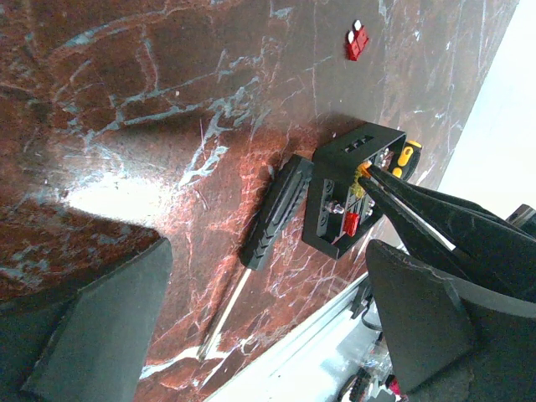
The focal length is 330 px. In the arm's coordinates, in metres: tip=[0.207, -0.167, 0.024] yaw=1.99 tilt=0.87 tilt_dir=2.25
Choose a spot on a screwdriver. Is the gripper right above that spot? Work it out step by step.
Screwdriver: at (286, 194)
Where the gripper would land: (209, 211)
Offset right in the image ≈ 0.044 m
Offset up in the image ≈ -0.007 m (as if seen from straight overhead; perspective puts the point's pixel above the landing spot)
Image right, in the arm's axes = (cos(yaw), sin(yaw)) = (cos(1.99), sin(1.99)) = (-0.407, 0.913)
Image up, in the arm's axes = (-sin(yaw), cos(yaw)) = (-0.913, -0.407)
Move = offset right · image right + offset up · image up = 0.044 · (-0.407, 0.913) + (-0.007) · (-0.913, -0.407) = (-0.012, 0.043) m
Target = tip + move = (0.207, -0.167) + (-0.012, 0.043) = (0.195, -0.124) m
Length of the move = √((-0.012)² + 0.043²) = 0.045 m
Lined up (within 0.02 m)? 0.045 ≥ 0.02, so no
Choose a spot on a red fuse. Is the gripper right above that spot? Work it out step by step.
Red fuse: at (353, 218)
Where the gripper would land: (209, 211)
Offset right in the image ≈ 0.105 m
Offset up in the image ≈ -0.057 m
Image right, in the arm's axes = (cos(yaw), sin(yaw)) = (cos(1.99), sin(1.99)) = (-0.407, 0.913)
Image up, in the arm's axes = (-sin(yaw), cos(yaw)) = (-0.913, -0.407)
Move = offset right · image right + offset up · image up = 0.105 · (-0.407, 0.913) + (-0.057) · (-0.913, -0.407) = (0.009, 0.119) m
Target = tip + move = (0.207, -0.167) + (0.009, 0.119) = (0.216, -0.048) m
Length of the move = √(0.009² + 0.119²) = 0.119 m
Lined up (within 0.02 m)? 0.119 ≥ 0.02, so no
